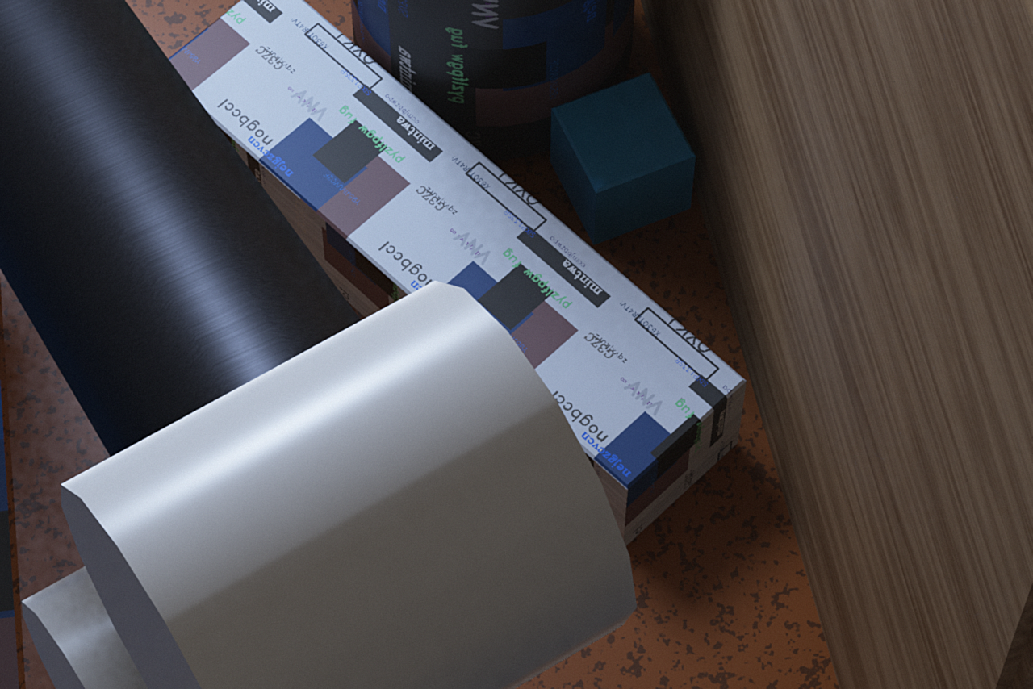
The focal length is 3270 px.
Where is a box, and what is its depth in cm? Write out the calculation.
Pixel: (468, 231)
Edges: (197, 35), (701, 476)
Apparent size = √((701 − 197)² + (476 − 35)²) = 670 px
Real size ≈ 18.9 cm
Depth = focal length × real size / apparent size = 3270 × 18.9 / 670 = 92.2 cm
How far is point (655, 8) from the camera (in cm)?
95.4
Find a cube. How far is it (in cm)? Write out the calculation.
Pixel: (621, 157)
Edges: (597, 91), (647, 224)
Apparent size = √((647 − 597)² + (224 − 91)²) = 142 px
Real size ≈ 4.1 cm
Depth = focal length × real size / apparent size = 3270 × 4.1 / 142 = 94.4 cm
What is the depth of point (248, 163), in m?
0.913
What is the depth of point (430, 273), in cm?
88.9
